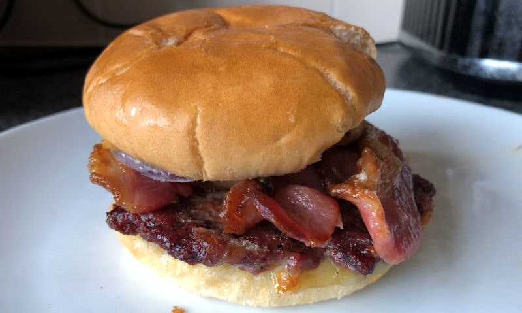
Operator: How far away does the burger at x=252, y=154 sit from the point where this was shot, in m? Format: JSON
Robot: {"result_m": 0.213}
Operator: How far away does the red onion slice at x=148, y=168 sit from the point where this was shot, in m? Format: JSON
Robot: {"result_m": 0.236}
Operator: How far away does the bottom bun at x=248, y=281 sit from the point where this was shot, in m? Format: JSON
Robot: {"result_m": 0.232}
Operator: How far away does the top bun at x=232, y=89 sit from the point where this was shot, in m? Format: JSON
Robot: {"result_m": 0.213}
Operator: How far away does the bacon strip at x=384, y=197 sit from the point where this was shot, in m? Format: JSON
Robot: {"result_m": 0.233}
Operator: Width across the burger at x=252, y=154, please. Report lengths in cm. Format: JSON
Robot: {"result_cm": 10.4}
